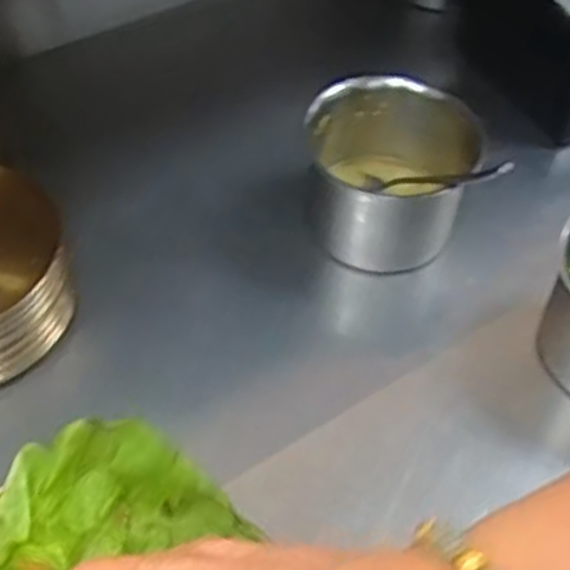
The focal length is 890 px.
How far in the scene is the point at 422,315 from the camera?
696mm

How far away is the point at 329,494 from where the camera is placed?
58.8 cm

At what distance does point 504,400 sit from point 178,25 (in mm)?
551

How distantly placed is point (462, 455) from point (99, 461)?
325 mm

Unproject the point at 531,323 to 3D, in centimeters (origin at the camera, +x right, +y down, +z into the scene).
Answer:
(18.7, 2.9, 67.2)

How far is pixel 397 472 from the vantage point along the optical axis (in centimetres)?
60.0

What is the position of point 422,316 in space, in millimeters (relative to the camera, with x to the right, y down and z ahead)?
(108, 25, 696)

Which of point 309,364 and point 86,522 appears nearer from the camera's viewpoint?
point 86,522

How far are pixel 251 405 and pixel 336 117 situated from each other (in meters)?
0.26

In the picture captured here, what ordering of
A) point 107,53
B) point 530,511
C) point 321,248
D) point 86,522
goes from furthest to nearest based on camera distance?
point 107,53 > point 321,248 > point 86,522 > point 530,511

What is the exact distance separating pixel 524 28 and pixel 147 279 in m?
0.40

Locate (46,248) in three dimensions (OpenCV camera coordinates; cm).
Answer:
(-17.6, -2.7, 65.8)

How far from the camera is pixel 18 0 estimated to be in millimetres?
829

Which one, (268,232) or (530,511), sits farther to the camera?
(268,232)

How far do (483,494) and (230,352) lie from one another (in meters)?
0.20

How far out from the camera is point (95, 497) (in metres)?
0.35

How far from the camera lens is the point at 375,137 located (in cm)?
74.8

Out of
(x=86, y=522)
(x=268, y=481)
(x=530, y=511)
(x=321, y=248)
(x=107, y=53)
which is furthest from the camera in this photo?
(x=107, y=53)

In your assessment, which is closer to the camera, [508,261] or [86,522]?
[86,522]

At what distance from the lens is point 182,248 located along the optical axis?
27.71 inches

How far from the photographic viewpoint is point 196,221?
72.7 centimetres

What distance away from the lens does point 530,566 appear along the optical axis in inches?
10.27

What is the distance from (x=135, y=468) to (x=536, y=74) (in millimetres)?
588
